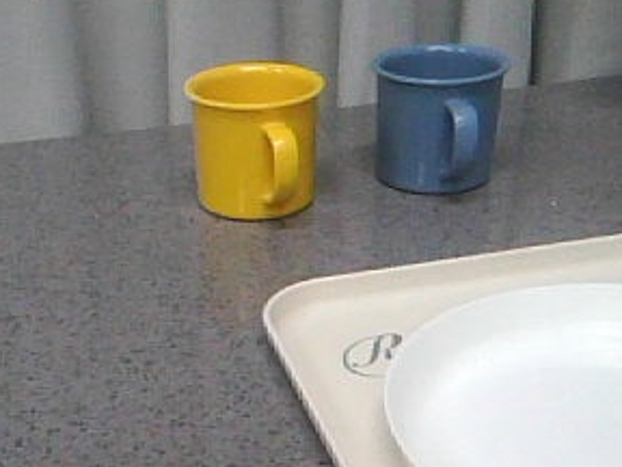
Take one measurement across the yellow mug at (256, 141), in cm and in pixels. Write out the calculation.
Real size: about 6.6 cm
Edge pixels: (195, 141), (314, 141)
Apparent size = 314 - 195 = 119 px
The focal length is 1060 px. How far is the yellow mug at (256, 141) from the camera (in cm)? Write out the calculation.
Distance from the camera = focal length * real size / apparent size = 1060 * 6.6 / 119 = 58.8 cm
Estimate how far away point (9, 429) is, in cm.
41.8
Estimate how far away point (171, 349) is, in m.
0.47
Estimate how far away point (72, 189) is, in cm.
64.4
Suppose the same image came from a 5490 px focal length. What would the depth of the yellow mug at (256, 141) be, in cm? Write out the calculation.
Distance from the camera = focal length * real size / apparent size = 5490 * 6.6 / 119 = 304.5 cm
